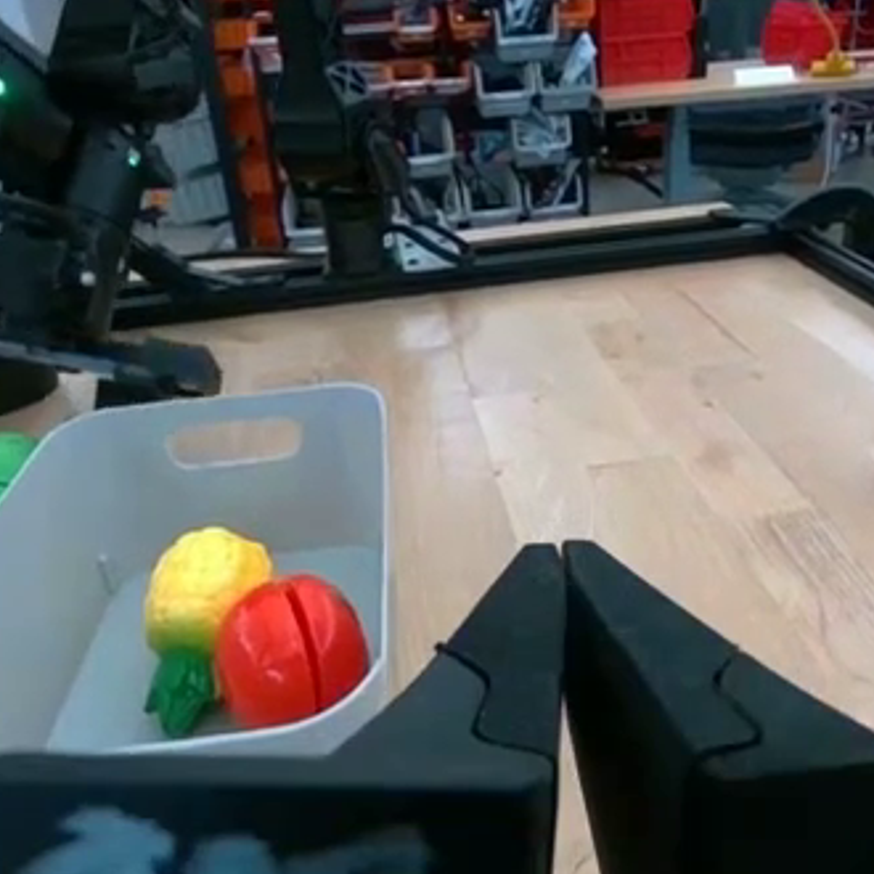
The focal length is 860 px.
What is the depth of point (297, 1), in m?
0.60
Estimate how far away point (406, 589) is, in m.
0.36
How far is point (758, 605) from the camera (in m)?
0.34
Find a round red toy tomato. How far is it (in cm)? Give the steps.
Location: (290, 639)
Opposite edges: (218, 673), (359, 626)
Apparent size = sqrt((359 - 218)**2 + (673 - 626)**2) = 149 px
True size ~ 4.7 cm
Depth = focal length * true size / apparent size = 860 * 4.7 / 149 = 27.1 cm
